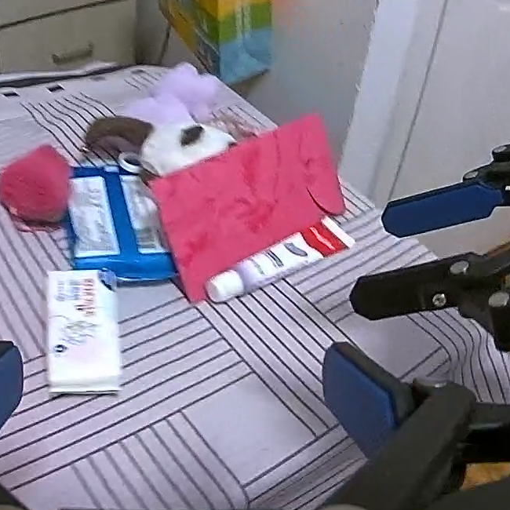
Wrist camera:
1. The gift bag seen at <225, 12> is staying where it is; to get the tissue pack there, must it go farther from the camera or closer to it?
farther
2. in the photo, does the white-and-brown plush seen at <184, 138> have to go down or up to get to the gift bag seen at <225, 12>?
up
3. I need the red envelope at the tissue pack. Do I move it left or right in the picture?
left
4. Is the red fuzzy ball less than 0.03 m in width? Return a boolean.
false
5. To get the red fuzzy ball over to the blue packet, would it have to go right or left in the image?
right
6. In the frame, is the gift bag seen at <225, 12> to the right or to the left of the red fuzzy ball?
right
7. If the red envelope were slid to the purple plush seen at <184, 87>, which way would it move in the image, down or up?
up
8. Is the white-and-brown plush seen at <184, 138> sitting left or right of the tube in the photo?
left
